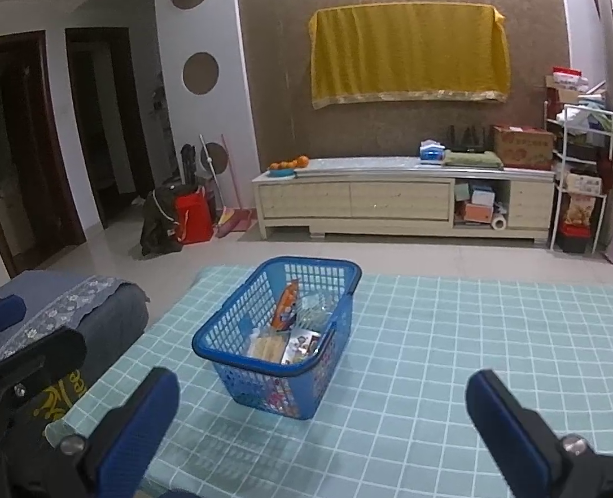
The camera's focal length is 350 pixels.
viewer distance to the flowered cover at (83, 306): 78.2 cm
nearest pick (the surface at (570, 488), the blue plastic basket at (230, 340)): the surface at (570, 488)
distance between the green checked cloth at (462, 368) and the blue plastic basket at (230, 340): 35.1 cm
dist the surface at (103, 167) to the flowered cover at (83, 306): 356.7 cm
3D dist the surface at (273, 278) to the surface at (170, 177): 328.4 cm
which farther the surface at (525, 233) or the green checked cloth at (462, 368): the surface at (525, 233)
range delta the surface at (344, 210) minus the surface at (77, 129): -60.4 cm
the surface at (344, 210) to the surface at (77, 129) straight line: 251.4 cm
